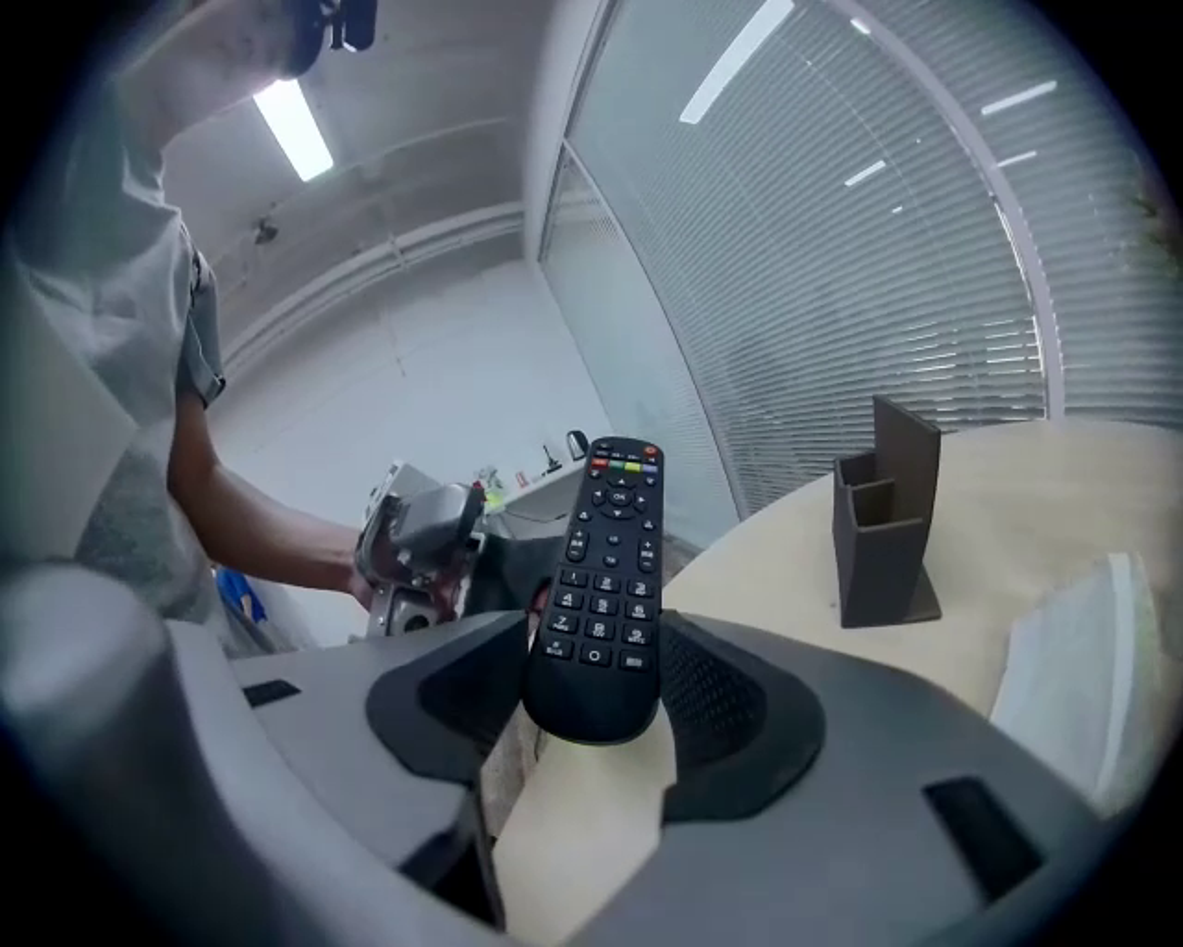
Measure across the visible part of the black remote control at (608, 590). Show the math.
Actual span: about 4.2 cm
Edge pixels: (551, 584), (659, 597)
Apparent span = sqrt((659 - 551)^2 + (597 - 584)^2) = 109 px
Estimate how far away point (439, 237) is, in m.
1.511
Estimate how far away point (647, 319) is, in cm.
116.2
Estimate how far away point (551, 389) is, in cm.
206.5
